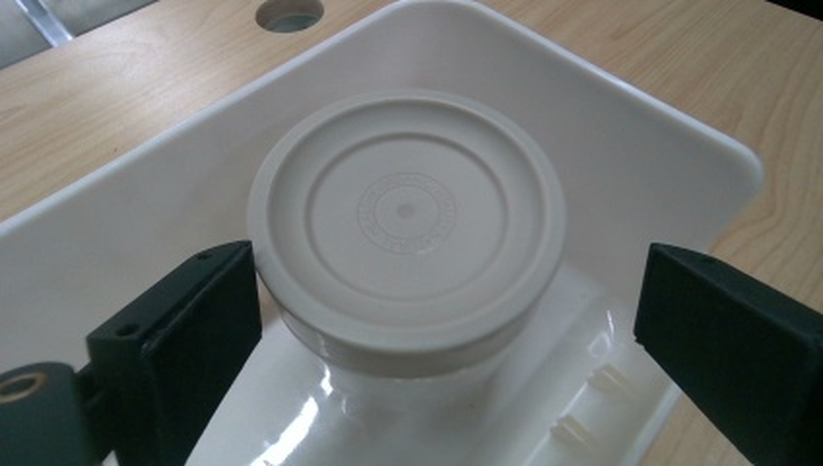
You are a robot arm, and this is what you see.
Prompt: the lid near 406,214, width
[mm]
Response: Around 75 mm across.

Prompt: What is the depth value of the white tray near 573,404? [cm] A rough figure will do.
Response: Looks like 16 cm.

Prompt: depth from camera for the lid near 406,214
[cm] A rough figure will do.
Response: Roughly 11 cm from the viewpoint.

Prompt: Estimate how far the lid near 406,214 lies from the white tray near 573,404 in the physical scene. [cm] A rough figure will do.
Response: Best guess: 11 cm.

